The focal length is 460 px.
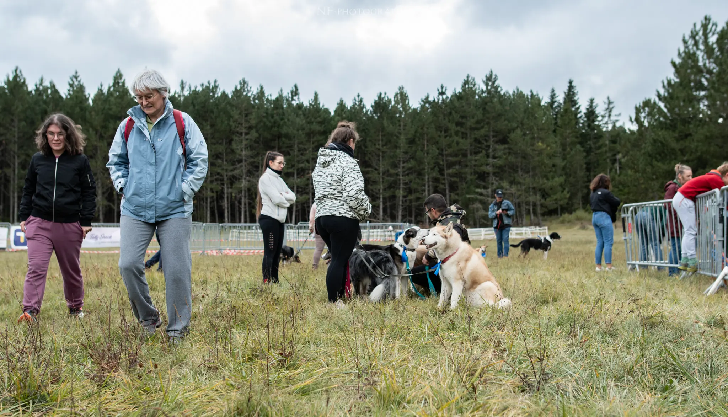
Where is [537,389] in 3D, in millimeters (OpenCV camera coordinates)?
(811, 847, 2133)

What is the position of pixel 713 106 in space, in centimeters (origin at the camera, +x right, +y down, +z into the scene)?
(1715, -503, 2239)

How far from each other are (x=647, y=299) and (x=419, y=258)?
2187 millimetres

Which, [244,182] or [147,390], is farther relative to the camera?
[244,182]

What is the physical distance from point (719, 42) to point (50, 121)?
29452mm

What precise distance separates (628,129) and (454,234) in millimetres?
44812

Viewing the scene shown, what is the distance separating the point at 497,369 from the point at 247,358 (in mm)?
1352

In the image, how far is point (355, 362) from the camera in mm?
2430

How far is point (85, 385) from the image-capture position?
2195mm

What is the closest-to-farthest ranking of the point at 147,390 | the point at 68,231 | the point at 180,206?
the point at 147,390 < the point at 180,206 < the point at 68,231

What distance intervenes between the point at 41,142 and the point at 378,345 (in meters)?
3.54

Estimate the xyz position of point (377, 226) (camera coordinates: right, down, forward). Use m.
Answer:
(0.57, 0.77, 18.95)

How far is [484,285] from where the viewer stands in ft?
13.7

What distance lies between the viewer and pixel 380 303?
163 inches

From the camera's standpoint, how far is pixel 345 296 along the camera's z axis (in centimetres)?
437

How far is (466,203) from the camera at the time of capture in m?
40.1

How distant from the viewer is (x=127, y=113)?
326 cm

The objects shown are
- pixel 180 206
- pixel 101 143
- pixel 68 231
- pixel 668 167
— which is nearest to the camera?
pixel 180 206

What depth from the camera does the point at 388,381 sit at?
2088mm

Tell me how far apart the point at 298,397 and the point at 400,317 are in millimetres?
1544

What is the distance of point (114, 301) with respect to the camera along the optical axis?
459 centimetres

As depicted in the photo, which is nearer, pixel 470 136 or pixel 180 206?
pixel 180 206

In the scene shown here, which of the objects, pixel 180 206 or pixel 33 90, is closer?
pixel 180 206
